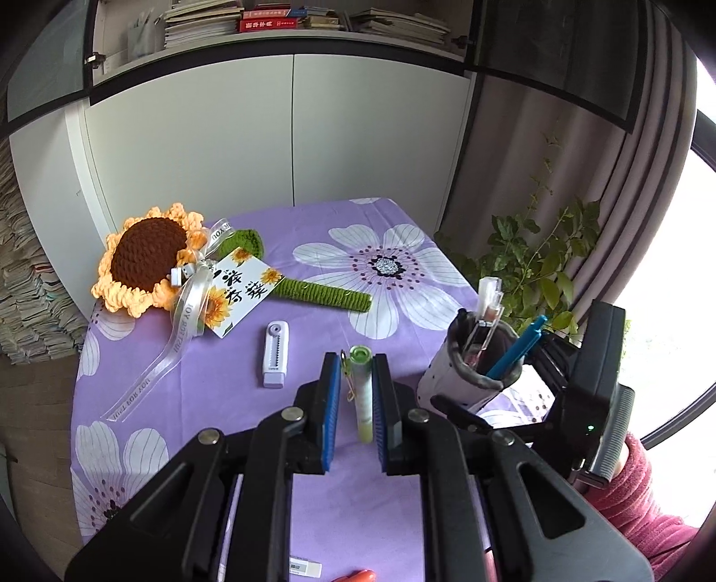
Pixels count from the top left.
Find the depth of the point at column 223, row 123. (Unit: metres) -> Maybe 0.487 metres.
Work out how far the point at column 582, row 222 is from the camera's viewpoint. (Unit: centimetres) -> It's 50.6 centimetres away.
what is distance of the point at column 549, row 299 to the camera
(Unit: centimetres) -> It's 55.8 centimetres away.
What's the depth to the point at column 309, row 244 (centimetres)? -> It's about 42.8 centimetres away.
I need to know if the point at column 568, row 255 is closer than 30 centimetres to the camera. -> no
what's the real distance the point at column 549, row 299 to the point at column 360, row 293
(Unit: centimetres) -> Best guess: 51.4 centimetres.
